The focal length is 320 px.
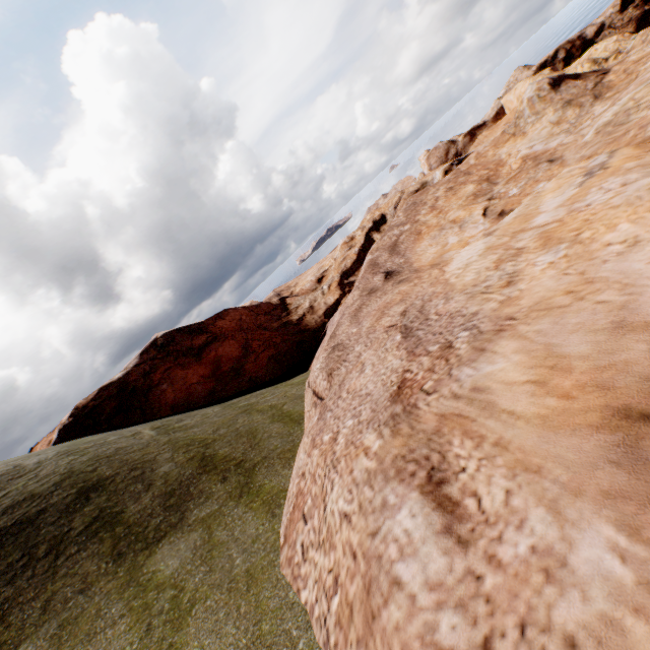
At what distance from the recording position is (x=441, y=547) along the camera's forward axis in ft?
13.0

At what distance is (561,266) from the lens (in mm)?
7625

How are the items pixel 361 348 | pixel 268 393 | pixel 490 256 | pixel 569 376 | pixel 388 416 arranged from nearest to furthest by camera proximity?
pixel 569 376 → pixel 388 416 → pixel 490 256 → pixel 361 348 → pixel 268 393

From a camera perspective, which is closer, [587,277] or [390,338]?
[587,277]

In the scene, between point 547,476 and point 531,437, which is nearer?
point 547,476

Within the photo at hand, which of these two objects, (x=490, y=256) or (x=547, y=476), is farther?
(x=490, y=256)

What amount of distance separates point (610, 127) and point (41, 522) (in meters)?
26.7

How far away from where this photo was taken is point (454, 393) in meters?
6.14

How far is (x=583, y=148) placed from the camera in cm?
1514

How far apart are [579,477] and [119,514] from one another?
12.2 m

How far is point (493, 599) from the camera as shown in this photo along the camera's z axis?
3227 mm

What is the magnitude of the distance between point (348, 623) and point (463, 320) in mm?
6618

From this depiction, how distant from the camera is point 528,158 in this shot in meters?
19.4

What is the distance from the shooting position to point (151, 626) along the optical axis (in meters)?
6.73

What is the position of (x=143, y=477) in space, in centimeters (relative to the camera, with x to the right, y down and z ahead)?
(-653, 551, 1171)

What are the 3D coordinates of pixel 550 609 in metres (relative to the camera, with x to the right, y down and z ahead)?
(1.99, 2.51, 2.86)

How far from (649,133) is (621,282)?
377 inches

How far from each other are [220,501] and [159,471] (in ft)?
11.7

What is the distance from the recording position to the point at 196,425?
1609 cm

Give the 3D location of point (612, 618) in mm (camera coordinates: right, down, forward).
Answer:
(2267, 2307, 2559)

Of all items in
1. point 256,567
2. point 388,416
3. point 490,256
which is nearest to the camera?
point 388,416

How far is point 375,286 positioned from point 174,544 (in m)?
14.4

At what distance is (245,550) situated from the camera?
7641 millimetres
